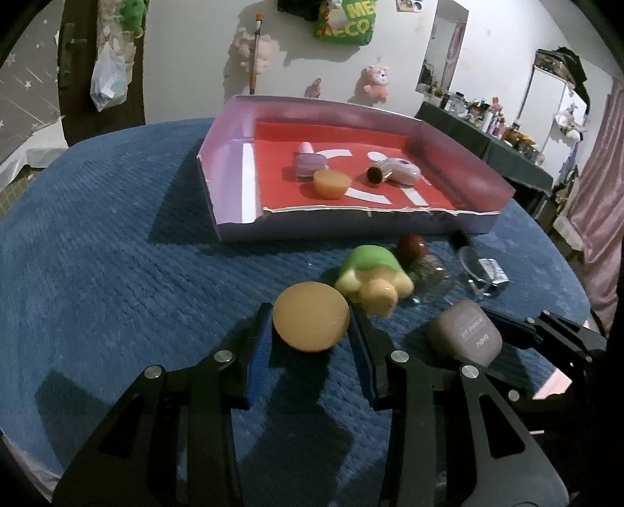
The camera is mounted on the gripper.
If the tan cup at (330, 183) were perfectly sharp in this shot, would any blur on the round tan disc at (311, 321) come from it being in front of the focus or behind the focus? in front of the focus
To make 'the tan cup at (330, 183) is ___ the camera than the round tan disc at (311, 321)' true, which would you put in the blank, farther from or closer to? farther from
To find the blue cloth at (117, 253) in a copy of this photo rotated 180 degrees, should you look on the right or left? right
